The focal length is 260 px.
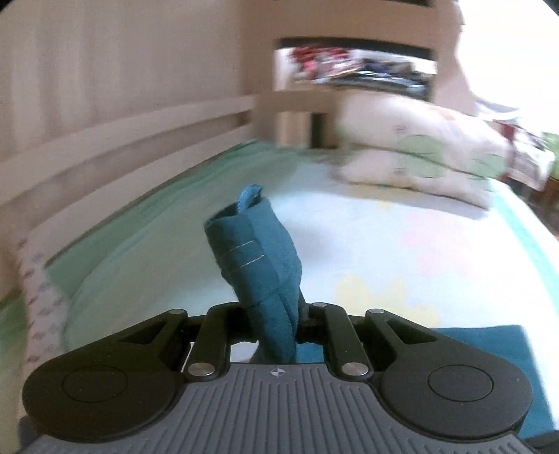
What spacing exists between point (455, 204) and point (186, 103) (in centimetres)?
95.3

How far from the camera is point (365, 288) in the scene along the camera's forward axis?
0.415 metres

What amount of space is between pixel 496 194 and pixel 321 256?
88.3 cm

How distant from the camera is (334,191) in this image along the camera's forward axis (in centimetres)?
76.6

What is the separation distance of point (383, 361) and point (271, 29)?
4.520 feet

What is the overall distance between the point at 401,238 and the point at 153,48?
0.872m

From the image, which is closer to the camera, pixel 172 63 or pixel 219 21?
pixel 172 63

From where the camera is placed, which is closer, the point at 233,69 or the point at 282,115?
the point at 233,69

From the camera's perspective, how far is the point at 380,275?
1.446ft

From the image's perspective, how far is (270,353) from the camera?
0.096 meters

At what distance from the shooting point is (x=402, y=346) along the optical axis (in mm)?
68

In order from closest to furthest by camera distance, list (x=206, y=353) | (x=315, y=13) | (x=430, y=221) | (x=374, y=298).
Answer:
1. (x=206, y=353)
2. (x=374, y=298)
3. (x=430, y=221)
4. (x=315, y=13)

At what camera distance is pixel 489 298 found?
0.362 m

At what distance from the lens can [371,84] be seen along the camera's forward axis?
4.472ft

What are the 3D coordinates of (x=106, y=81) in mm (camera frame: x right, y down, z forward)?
(-440, -399, 472)

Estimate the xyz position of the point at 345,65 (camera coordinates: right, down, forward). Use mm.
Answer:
(434, -1102, 1382)

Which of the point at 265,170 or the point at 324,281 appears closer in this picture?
the point at 324,281

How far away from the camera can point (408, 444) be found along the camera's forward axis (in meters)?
0.035

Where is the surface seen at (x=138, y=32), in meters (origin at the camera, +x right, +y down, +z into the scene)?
(-0.401, -0.587, 0.494)

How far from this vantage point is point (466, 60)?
83.3cm

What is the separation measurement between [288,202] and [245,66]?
861 millimetres

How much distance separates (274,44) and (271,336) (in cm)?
133.2

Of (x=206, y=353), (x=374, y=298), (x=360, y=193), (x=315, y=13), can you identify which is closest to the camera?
(x=206, y=353)
